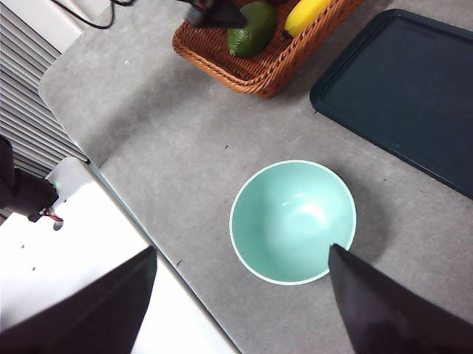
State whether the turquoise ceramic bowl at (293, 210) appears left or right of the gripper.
Right!
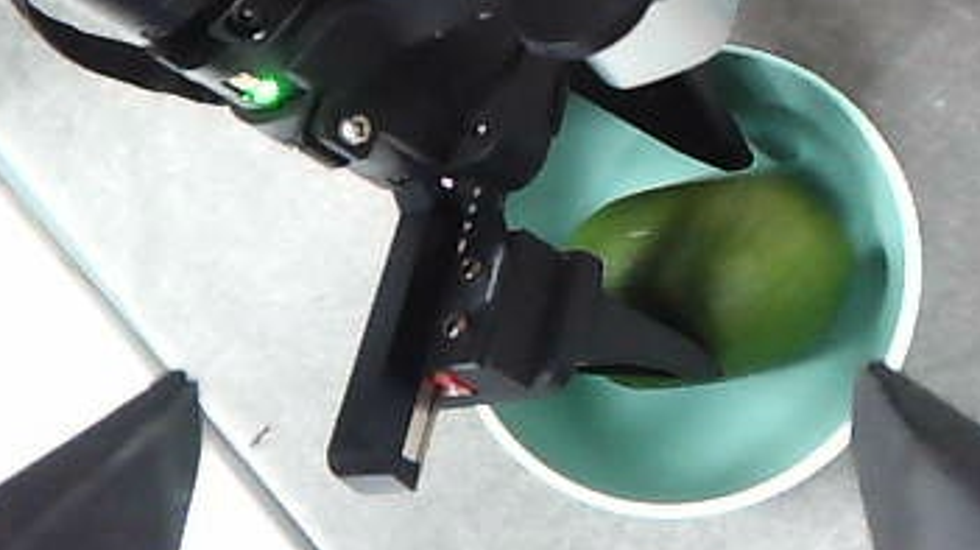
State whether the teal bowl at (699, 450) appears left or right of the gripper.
Right!
